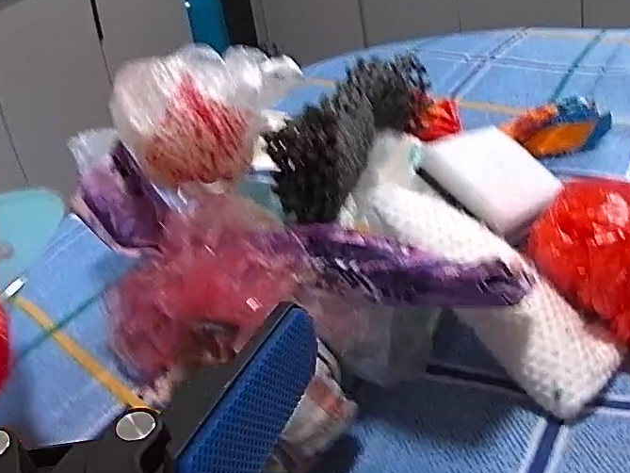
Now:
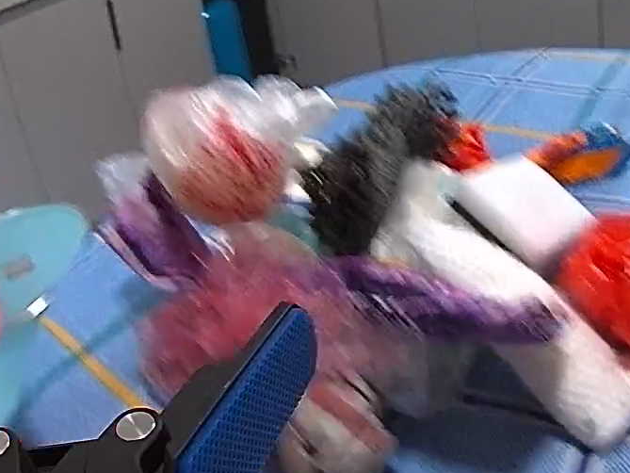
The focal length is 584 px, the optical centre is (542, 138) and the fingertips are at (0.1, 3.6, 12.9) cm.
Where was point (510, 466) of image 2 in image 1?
[475, 436]
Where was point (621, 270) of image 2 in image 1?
[590, 238]
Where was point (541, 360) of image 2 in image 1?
[507, 327]
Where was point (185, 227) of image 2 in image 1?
[152, 196]
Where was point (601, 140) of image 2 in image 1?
[572, 113]
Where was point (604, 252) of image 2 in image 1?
[573, 219]
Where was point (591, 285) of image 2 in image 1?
[560, 253]
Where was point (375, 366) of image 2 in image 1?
[334, 331]
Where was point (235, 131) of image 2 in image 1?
[200, 96]
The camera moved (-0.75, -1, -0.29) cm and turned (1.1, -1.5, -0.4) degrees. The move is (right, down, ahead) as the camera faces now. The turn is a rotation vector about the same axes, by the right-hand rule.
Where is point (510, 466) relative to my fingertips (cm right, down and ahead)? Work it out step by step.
Match in image 1: (475, 436)
Lens distortion: too large to triangulate
Depth by eye ≈ 17.8 cm
Right of the camera ≈ -1.1 cm
Down from the camera ≈ 11.3 cm
Offset = (right, down, depth) - fingertips = (-1.1, 11.3, 17.8) - (0.1, 3.6, 12.9) = (-1.2, 7.7, 4.9) cm
Between the fingers? no
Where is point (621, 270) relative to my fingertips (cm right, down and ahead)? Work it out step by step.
Match in image 1: (590, 238)
Lens distortion: too large to triangulate
Depth by eye ≈ 22.0 cm
Right of the camera = (x - centre x) · depth / focal length = (621 - 542) · 22.0 / 584 = 3.0 cm
Down from the camera = (y - centre y) · depth / focal length = (270 - 138) · 22.0 / 584 = 5.0 cm
Offset = (right, down, depth) - fingertips = (3.0, 5.0, 22.0) - (0.1, 3.6, 12.9) = (2.9, 1.4, 9.1) cm
Between the fingers? no
